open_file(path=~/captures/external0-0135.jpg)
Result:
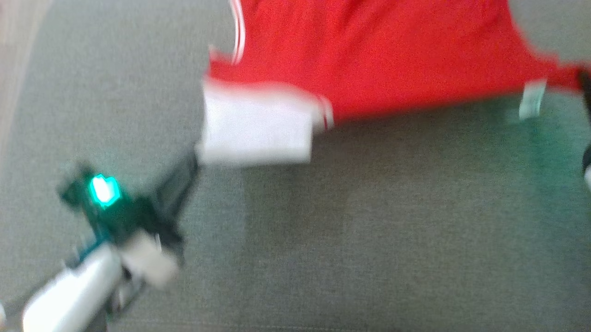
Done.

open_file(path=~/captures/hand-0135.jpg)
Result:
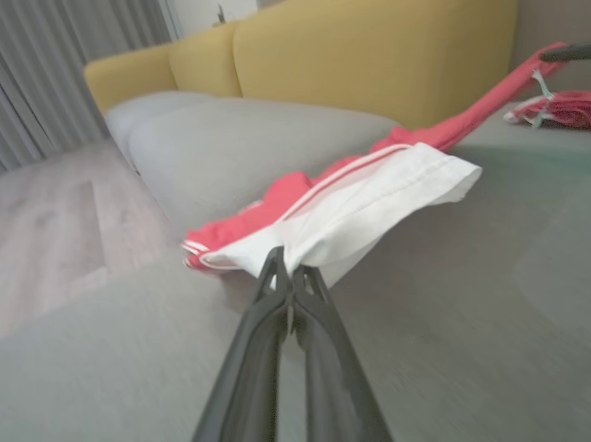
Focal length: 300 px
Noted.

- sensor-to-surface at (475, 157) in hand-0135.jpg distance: 40 cm
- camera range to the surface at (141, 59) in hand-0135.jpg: 229 cm
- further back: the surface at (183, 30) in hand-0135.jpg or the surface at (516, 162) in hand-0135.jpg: The surface at (183, 30) in hand-0135.jpg
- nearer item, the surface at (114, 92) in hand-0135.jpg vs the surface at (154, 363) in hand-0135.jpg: The surface at (154, 363) in hand-0135.jpg
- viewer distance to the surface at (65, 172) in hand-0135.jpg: 220 cm
